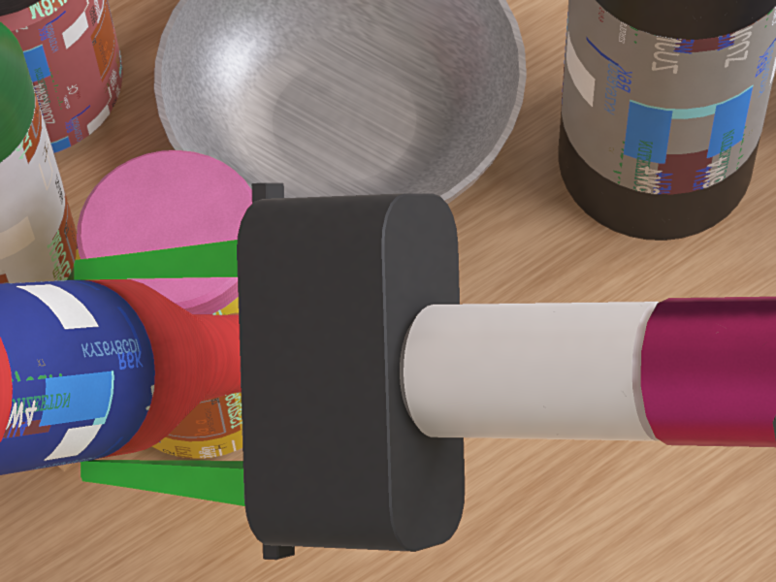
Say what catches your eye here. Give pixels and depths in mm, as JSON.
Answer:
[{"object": "bowl", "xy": [343, 91], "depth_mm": 1046}]

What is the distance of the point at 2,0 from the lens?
36.73 inches

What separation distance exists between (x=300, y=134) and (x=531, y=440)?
0.598ft

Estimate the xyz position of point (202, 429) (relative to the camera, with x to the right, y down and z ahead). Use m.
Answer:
(-0.076, 0.057, 0.933)

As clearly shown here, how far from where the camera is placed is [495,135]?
1.002 m

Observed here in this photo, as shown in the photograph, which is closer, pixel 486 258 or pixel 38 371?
pixel 38 371

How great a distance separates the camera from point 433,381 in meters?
0.674

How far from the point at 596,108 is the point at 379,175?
12.5 cm

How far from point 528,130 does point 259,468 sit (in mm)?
377

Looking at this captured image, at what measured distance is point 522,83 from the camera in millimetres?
996

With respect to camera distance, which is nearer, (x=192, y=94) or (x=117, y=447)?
(x=117, y=447)

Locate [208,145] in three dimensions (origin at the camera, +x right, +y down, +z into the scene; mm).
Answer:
(-80, -65, 1017)

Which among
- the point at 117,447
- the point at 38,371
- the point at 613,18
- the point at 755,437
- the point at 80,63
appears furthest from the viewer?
the point at 80,63

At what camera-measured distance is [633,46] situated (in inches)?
34.85

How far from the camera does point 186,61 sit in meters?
1.027

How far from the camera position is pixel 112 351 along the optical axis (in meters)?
0.725

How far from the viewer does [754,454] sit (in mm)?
958

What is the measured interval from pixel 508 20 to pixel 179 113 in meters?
0.152
